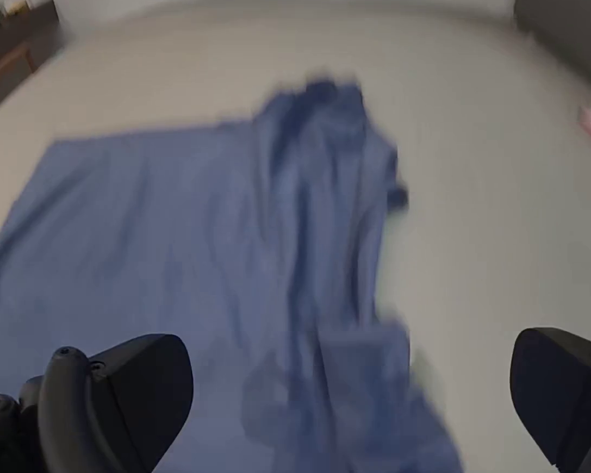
| farther item, the surface at (109, 131) vs the surface at (323, 126) | the surface at (109, 131) |
| the surface at (215, 14) depth from viewpoint | 36 in |
| the surface at (408, 216) depth (from camera) | 14 in |
| distance between the surface at (408, 216) and the surface at (323, 126) | 7 in |
| the surface at (100, 297) camera depth | 12 in |
